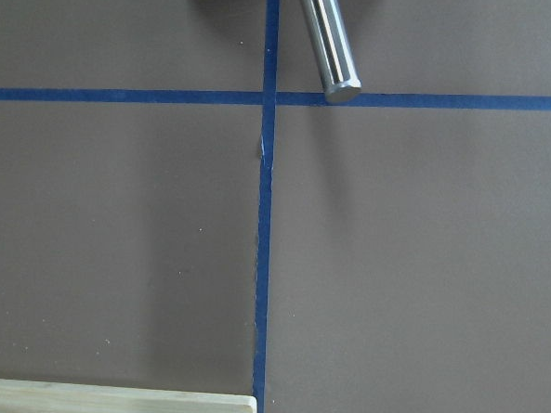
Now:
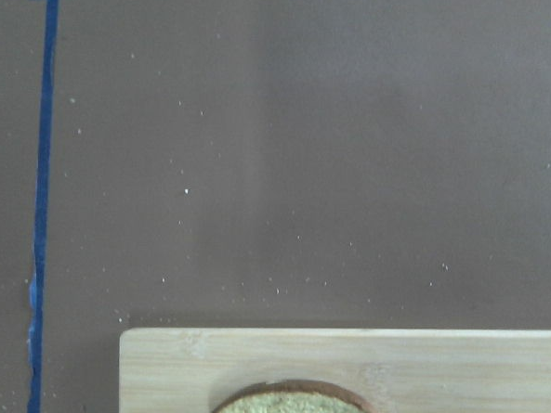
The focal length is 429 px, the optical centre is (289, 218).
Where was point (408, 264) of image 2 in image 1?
[82, 338]
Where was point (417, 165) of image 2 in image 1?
[90, 265]
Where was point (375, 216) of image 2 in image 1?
[60, 301]
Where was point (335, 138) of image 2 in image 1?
[33, 239]
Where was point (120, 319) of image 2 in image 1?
out of view
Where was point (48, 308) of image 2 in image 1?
out of view
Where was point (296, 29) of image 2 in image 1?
[5, 149]
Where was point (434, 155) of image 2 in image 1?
[102, 258]
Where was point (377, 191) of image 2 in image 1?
[62, 282]
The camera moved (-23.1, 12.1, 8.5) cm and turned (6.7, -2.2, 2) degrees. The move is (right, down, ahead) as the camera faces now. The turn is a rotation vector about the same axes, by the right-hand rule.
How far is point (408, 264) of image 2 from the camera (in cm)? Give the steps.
In image 1: (82, 338)
Lens distortion: small
Without the rotation = (82, 338) rotated by (-6.7, 2.2, -2) degrees = (99, 399)
Parallax in x = 99 - 408 = -309 px
Pixels from centre = 99 - 289 = -190 px
Depth = (focal length * move right - pixels from centre * move ahead) / parallax = (429 * (-23.1) - (-190) * 8.5) / (-309) = (-9909.9 - (-1615)) / (-309) = -8294.9 / (-309) = 26.8 cm
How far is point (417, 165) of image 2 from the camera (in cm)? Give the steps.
In image 1: (90, 265)
Lens distortion: small
Without the rotation = (90, 265) rotated by (-6.7, 2.2, -2) degrees = (108, 322)
Parallax in x = 108 - 417 = -309 px
Pixels from centre = 108 - 289 = -181 px
Depth = (focal length * move right - pixels from centre * move ahead) / parallax = (429 * (-23.1) - (-181) * 8.5) / (-309) = (-9909.9 - (-1538.5)) / (-309) = -8371.4 / (-309) = 27.1 cm
